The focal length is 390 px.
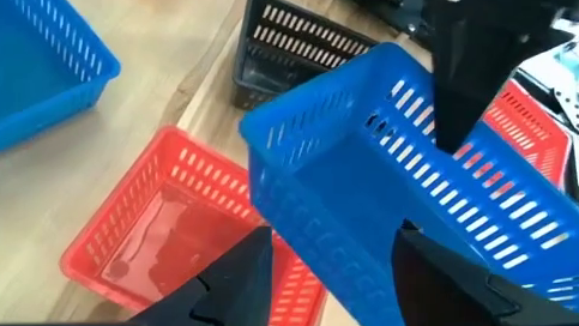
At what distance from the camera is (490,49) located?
0.571ft

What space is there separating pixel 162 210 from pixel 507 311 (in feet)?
0.891

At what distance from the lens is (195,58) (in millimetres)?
371

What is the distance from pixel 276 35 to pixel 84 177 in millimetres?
226

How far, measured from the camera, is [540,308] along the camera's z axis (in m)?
0.061

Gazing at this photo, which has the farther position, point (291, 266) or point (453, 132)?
point (291, 266)

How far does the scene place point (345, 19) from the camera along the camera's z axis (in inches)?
19.23

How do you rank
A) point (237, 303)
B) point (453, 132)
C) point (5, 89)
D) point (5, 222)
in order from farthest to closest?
point (5, 89) > point (5, 222) > point (453, 132) > point (237, 303)

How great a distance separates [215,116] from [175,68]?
5.7 centimetres

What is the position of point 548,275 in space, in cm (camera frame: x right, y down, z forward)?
(14.6, 6.3, 21.2)

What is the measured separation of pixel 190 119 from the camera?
34.1 cm

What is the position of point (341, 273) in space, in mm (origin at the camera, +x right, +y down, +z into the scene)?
(22, 47, 162)

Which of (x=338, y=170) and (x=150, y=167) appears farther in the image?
(x=150, y=167)

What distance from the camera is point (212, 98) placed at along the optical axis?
36.0cm

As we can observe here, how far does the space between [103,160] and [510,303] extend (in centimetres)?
29.4

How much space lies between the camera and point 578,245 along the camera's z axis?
202 mm

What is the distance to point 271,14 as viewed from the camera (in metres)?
0.384

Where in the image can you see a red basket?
(178, 240)
